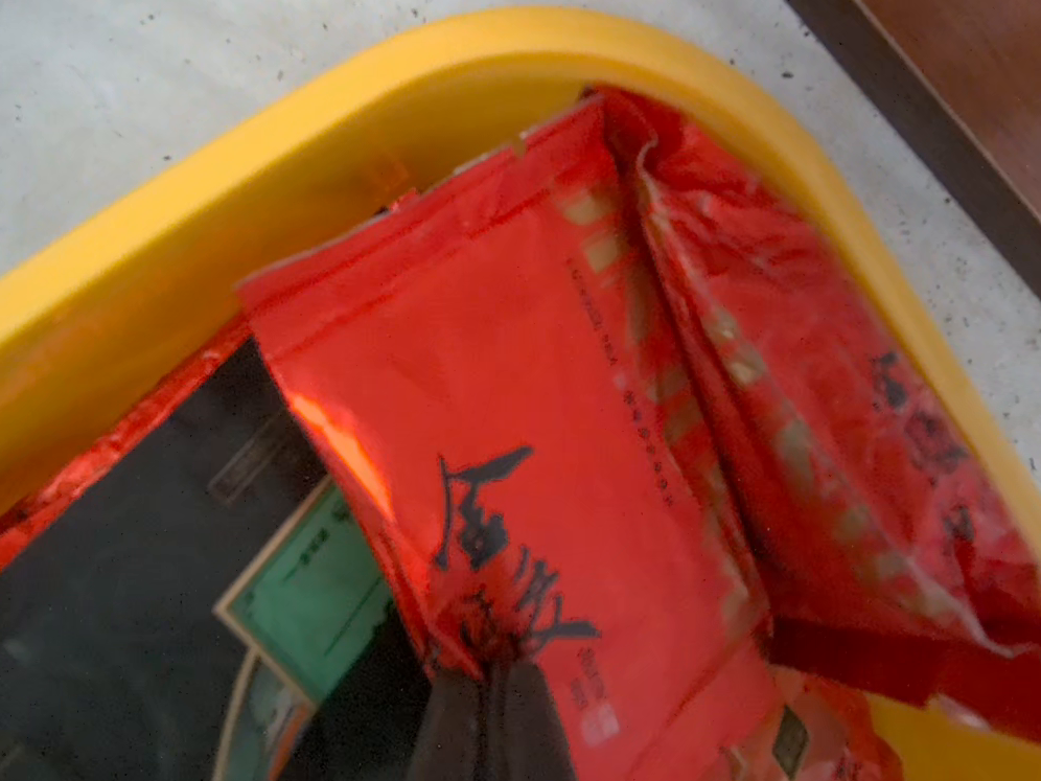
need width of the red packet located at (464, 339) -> 5.0cm
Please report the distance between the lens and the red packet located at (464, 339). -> 9.0cm
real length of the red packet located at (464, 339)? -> 7.7cm
